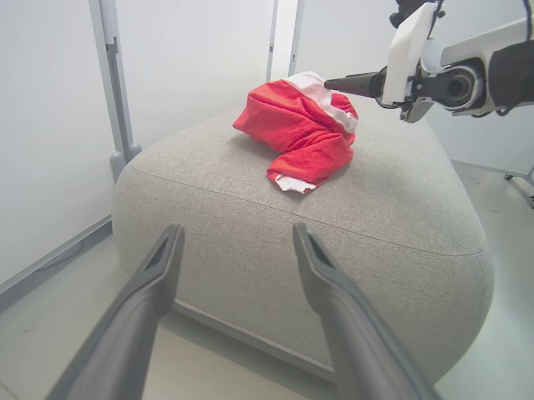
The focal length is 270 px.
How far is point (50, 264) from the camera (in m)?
0.683
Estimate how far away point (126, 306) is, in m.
0.070
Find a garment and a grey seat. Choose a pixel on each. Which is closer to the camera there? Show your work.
Garment: at (298, 128), depth ≈ 36.2 cm
Grey seat: at (387, 221), depth ≈ 31.2 cm
Depths: 31.2 < 36.2
Closer: grey seat
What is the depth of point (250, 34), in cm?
119.8
